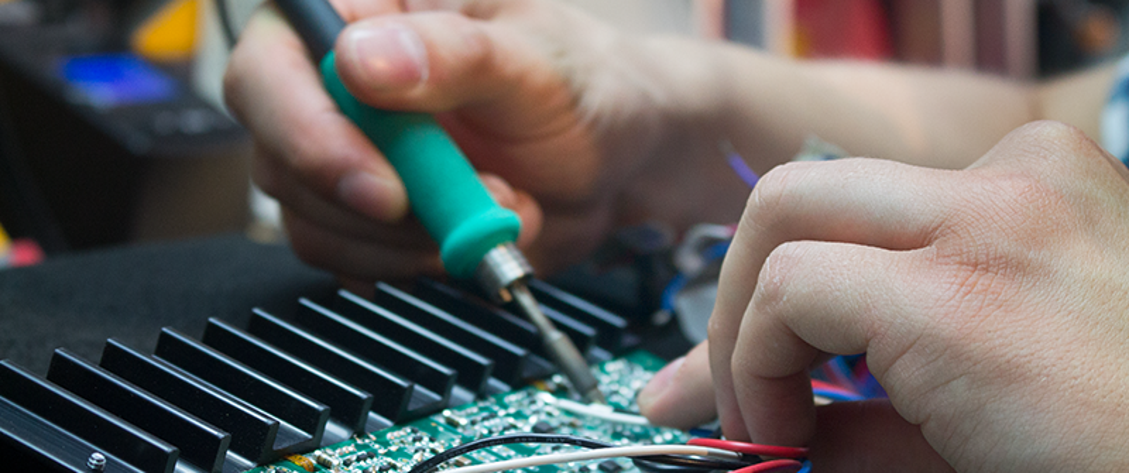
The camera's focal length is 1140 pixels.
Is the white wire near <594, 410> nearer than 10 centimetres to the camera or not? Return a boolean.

false

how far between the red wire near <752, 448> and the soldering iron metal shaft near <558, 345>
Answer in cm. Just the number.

5.8

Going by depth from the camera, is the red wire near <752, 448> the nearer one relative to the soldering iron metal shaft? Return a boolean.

true

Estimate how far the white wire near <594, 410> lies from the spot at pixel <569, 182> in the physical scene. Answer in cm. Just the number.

13.7

